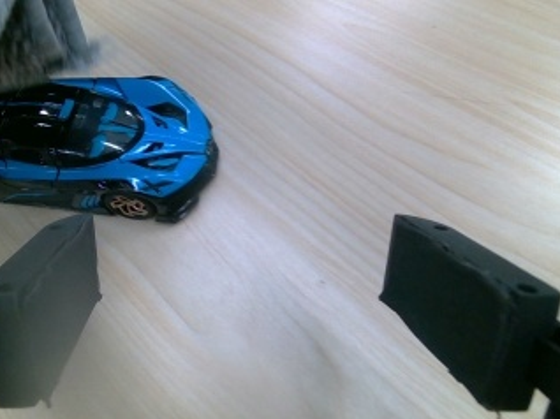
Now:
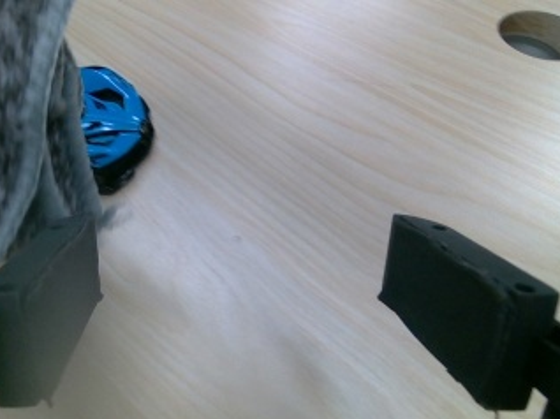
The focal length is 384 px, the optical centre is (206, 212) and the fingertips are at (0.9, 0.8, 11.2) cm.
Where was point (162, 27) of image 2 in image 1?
[218, 29]
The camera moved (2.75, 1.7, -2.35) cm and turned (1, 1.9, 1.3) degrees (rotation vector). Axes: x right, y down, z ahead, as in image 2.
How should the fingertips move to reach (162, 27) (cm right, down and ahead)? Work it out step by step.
Same point in image 1: (218, 29)
Lens distortion: small
Corrected for the turn = (218, 29) rotated by (-1, -1.9, -1.3) degrees = (201, 37)
Disparity in x = 201 − 162 = 39 px
Pixels from centre = 201 − 206 = -5 px
Depth = (focal length × move right − pixels from centre × move ahead) ÷ disparity = (384 × 2.75 − (-5) × (-2.35)) ÷ 39 = (1056 − 11.75) ÷ 39 = 1044.25 ÷ 39 = 26.8 cm
Right of the camera = (x − centre x) × depth ÷ focal length = (162 − 206) × 26.8 ÷ 384 = -3.1 cm
Down from the camera = (y − centre y) × depth ÷ focal length = (27 − 212) × 26.8 ÷ 384 = -12.9 cm
From the fingertips = (right, down, depth) − fingertips = (-3.1, -12.9, 26.8) − (0.9, 0.8, 11.2) = (-4.0, -13.7, 15.6) cm
If I closed now, would that point be between the fingertips? no
